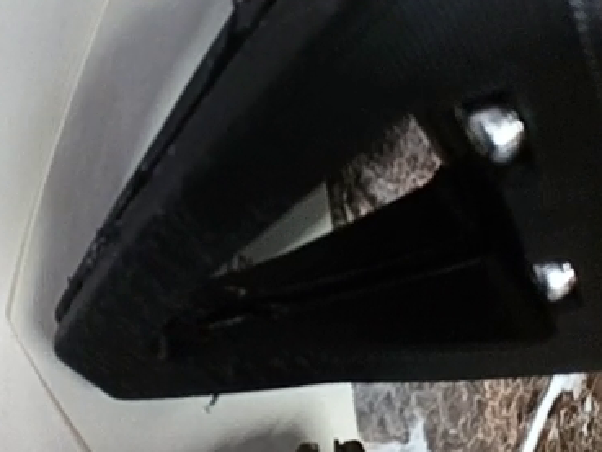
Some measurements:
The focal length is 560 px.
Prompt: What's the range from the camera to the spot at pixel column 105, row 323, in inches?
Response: around 2.6 in

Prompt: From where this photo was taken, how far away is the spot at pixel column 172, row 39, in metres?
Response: around 0.096 m

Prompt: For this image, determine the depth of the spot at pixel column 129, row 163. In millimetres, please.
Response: around 91 mm

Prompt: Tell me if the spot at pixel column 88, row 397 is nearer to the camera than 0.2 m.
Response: yep

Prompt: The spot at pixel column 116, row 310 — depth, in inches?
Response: around 2.5 in

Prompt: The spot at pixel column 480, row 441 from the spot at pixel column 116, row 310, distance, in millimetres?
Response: around 99 mm

